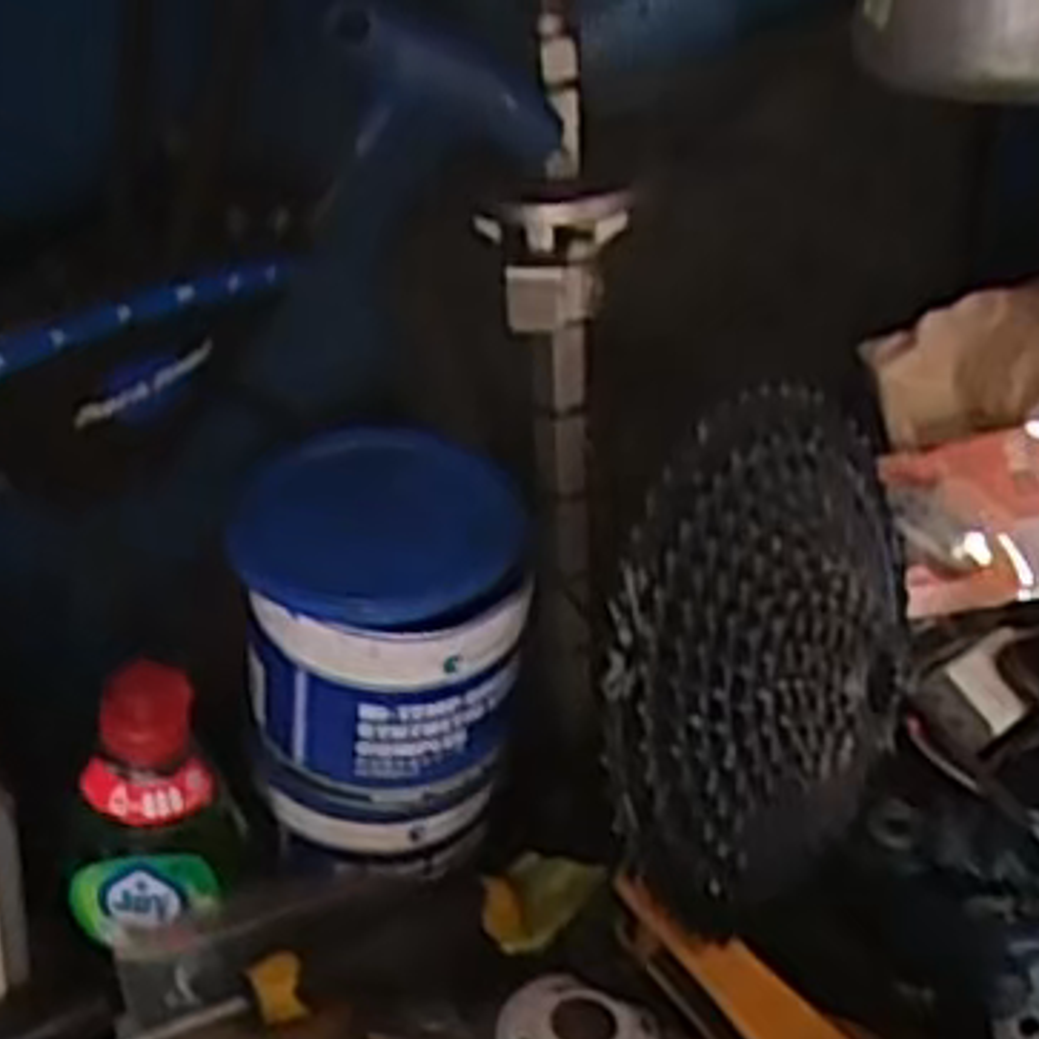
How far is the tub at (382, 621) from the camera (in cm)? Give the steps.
Edges: (380, 429), (380, 866)
True size ≈ 16.2 cm
Apparent size = 866 - 429 = 437 px
Focal length ≈ 1690 px
Depth = focal length * true size / apparent size = 1690 * 16.2 / 437 = 62.6 cm
